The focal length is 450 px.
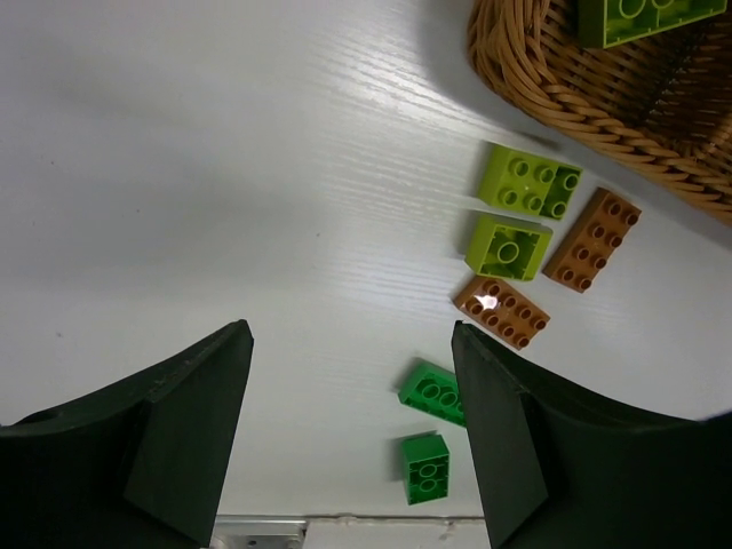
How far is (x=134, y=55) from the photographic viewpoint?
0.637ft

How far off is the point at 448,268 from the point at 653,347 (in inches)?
7.69

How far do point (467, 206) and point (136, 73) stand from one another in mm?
179

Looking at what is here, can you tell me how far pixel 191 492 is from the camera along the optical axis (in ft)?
0.33

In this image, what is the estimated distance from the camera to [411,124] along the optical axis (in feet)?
0.76

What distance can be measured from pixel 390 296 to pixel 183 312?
120mm

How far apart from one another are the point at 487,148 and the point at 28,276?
25.0 cm

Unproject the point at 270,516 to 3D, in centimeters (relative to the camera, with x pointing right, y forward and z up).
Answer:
(-7.6, 33.9, -18.4)

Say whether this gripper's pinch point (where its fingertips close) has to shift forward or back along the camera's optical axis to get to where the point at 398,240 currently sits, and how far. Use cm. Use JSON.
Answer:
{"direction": "forward", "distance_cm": 11.1}

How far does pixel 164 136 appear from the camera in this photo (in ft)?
0.69

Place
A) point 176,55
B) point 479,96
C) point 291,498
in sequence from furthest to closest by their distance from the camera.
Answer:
point 291,498, point 479,96, point 176,55

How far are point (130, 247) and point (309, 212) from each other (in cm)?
9.4

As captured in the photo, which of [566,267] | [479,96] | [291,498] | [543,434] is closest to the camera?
[543,434]

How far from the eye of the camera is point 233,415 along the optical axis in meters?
0.13

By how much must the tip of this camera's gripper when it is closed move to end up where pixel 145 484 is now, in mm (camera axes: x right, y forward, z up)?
(-34, -69, -19)

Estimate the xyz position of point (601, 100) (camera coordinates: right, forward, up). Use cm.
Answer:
(12.6, 24.3, 9.6)

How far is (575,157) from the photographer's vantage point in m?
0.26

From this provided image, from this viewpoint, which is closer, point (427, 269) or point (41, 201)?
point (41, 201)

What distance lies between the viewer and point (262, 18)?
0.650 feet

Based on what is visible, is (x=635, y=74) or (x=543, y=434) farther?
(x=635, y=74)

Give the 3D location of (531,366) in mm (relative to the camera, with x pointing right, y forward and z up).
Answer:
(37, 102, -21)

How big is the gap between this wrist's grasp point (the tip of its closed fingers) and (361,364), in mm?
149

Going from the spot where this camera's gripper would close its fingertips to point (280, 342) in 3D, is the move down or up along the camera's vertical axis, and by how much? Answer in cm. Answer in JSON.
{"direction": "down", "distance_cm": 2.2}

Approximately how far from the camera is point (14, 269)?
0.22 metres

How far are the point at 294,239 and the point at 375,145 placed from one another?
0.07m

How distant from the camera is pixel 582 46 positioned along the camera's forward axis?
216 millimetres

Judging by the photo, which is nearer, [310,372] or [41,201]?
[41,201]
